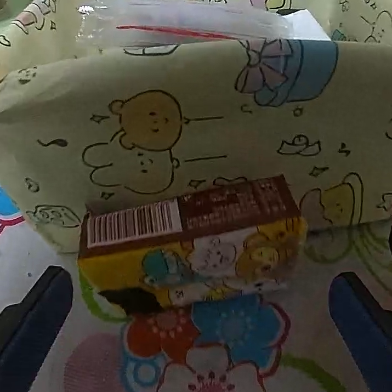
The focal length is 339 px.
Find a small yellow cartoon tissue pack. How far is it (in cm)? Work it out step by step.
Position in the image: (195, 248)
Opposite edges: (80, 271), (305, 225)
Size in pixels = sqrt((305 - 80)^2 + (271 - 225)^2) = 230 px
Real size: about 7.3 cm
Distance from the camera = focal length * real size / size in pixels = 339 * 7.3 / 230 = 10.8 cm
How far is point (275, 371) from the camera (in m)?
0.11
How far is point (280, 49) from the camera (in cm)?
8.0
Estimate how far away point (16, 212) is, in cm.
17.3
